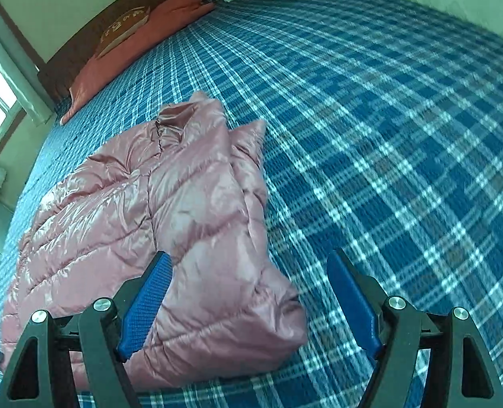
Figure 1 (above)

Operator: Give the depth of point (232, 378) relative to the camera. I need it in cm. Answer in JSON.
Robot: {"result_cm": 15.7}
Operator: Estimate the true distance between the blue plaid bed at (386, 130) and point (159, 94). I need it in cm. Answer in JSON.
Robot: {"result_cm": 45.0}
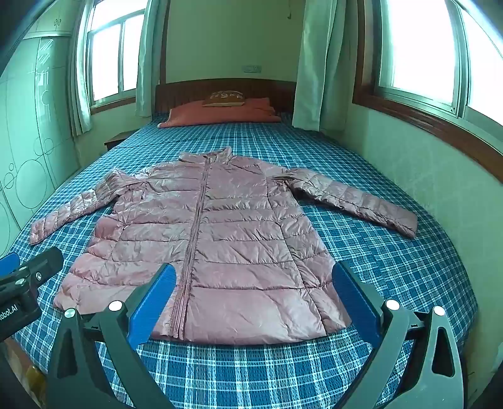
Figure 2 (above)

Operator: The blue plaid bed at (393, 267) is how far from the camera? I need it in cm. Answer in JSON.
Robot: {"result_cm": 31.9}
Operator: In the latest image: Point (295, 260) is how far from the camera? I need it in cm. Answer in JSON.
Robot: {"result_cm": 32.9}
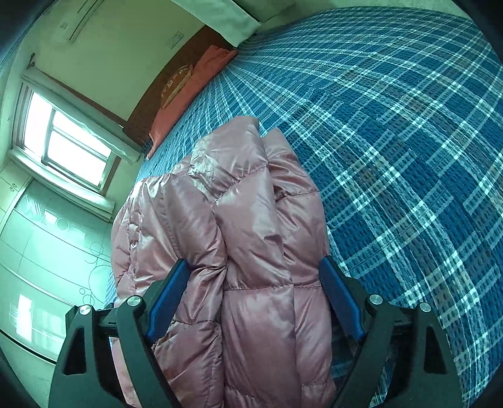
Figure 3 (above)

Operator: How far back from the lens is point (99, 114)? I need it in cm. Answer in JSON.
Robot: {"result_cm": 127.6}
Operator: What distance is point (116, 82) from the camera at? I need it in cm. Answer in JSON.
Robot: {"result_cm": 119.4}
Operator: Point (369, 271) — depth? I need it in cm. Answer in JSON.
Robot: {"result_cm": 10.7}
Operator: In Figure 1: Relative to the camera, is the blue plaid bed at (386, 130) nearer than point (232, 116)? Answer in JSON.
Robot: {"result": true}
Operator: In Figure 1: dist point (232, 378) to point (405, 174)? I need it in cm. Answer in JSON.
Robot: {"result_cm": 22.0}
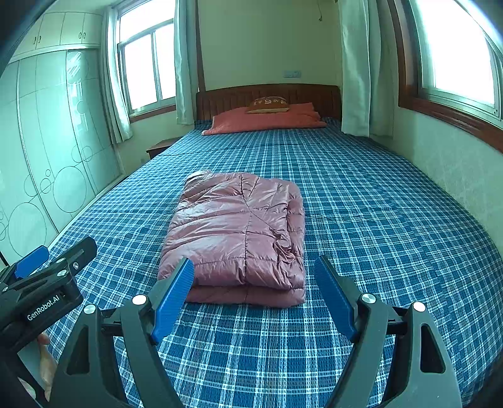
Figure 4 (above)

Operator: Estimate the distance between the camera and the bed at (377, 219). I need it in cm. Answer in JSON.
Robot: {"result_cm": 40.0}
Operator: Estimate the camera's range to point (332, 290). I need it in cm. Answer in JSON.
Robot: {"result_cm": 9.0}
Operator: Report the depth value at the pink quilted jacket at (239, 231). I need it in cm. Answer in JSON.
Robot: {"result_cm": 30.0}
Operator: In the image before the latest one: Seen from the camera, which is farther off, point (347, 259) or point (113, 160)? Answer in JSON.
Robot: {"result": "point (113, 160)"}
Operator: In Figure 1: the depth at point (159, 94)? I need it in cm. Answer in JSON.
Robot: {"result_cm": 46.6}
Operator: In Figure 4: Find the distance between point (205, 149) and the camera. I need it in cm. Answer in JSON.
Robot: {"result_cm": 102.9}
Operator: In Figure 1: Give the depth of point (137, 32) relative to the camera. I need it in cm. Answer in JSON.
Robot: {"result_cm": 92.2}
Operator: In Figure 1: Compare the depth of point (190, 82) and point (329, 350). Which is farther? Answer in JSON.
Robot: {"result": "point (190, 82)"}
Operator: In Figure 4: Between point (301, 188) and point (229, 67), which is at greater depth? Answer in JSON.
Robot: {"result": "point (229, 67)"}
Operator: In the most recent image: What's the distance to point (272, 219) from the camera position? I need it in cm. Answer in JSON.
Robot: {"result_cm": 33.1}
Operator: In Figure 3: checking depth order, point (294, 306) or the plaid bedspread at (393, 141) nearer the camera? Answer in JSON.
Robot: {"result": "point (294, 306)"}
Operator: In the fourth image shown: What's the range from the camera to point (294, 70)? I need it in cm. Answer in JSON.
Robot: {"result_cm": 166.1}
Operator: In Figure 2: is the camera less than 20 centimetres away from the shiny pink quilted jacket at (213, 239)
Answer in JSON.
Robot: {"result": false}
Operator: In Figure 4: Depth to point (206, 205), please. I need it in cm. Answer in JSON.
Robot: {"result_cm": 36.9}
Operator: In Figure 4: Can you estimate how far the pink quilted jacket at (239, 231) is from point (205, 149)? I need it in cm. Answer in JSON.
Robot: {"result_cm": 85.9}
